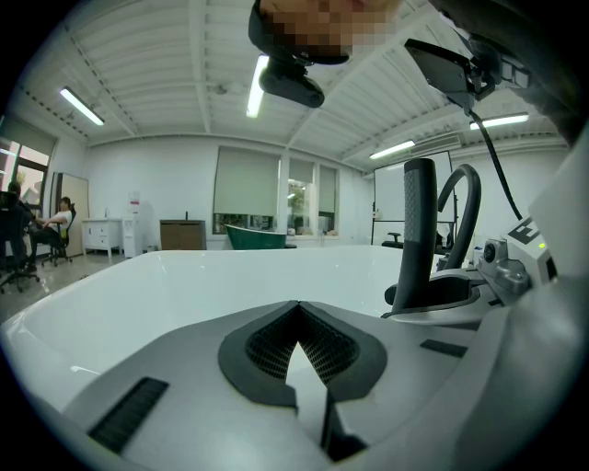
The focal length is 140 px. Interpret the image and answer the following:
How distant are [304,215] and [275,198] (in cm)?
91.2

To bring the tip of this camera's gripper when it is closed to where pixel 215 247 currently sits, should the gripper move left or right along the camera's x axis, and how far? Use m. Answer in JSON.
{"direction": "left", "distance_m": 1.801}

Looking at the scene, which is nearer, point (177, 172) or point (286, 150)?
point (177, 172)

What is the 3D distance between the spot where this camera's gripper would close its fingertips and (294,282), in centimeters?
68.6

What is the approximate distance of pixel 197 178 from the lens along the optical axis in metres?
2.558

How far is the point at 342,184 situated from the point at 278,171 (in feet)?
6.630

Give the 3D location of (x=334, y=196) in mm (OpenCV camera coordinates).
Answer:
(1151, -1142, 4079)

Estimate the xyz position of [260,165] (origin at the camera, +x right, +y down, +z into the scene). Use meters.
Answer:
(-0.876, -1.683, 3.141)

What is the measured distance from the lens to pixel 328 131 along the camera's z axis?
265.1 cm

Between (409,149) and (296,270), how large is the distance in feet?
13.534

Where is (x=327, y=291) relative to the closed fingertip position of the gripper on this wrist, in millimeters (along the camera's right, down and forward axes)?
(183, 308, 715)

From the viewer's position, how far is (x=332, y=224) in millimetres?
4175

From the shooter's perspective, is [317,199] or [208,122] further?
[317,199]

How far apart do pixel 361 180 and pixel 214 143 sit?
14.623 feet

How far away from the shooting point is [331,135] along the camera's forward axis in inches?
110.58

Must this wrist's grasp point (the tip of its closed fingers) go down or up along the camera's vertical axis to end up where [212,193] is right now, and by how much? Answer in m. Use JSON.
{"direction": "up", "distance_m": 0.942}

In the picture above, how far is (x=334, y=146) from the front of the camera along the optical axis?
10.746ft

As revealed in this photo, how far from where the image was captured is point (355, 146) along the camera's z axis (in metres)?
3.150

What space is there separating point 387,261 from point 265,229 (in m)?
2.925

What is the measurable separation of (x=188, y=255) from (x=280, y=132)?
3310 mm

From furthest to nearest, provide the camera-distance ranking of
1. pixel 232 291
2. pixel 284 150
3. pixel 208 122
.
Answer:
pixel 284 150
pixel 208 122
pixel 232 291

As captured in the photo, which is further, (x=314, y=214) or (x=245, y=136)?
(x=314, y=214)

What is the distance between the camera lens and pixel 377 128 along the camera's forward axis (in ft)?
7.491

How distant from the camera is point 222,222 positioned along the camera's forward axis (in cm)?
294.9

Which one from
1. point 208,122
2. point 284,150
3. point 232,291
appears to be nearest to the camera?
point 232,291

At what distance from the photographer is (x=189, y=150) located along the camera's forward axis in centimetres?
237.5

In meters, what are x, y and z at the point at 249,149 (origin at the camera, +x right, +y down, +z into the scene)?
(-1.129, -2.036, 2.959)
